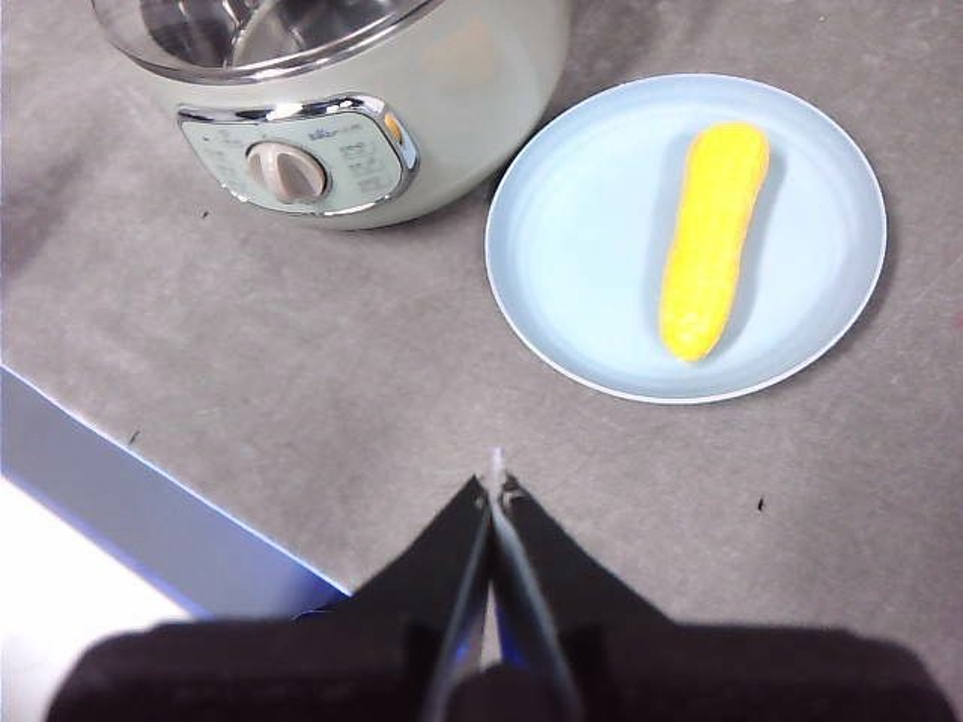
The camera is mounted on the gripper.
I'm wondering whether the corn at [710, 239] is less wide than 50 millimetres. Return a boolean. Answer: True
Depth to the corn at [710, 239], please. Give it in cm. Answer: The corn at [710, 239] sits about 33.3 centimetres away.
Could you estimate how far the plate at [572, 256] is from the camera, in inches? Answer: Somewhere near 15.1 inches.
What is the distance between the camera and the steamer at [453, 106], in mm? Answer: I'd estimate 343 millimetres.
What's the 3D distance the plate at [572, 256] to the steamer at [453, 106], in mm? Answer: Roughly 103 millimetres.
